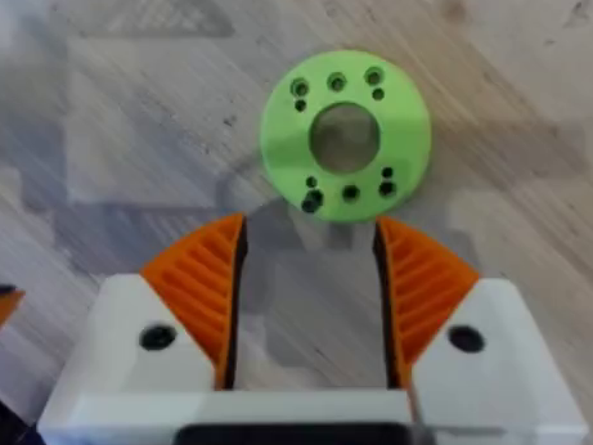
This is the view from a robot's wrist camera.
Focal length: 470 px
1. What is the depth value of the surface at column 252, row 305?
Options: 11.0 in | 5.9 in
11.0 in
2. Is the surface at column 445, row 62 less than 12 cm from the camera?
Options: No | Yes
No
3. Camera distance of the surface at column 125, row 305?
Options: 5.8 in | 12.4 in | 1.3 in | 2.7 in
5.8 in
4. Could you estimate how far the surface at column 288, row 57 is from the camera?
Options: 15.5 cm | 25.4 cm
25.4 cm
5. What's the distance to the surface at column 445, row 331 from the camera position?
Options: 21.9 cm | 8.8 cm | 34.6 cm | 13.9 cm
13.9 cm
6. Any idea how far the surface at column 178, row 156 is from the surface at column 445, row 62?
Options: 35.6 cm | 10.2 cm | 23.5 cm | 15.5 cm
15.5 cm
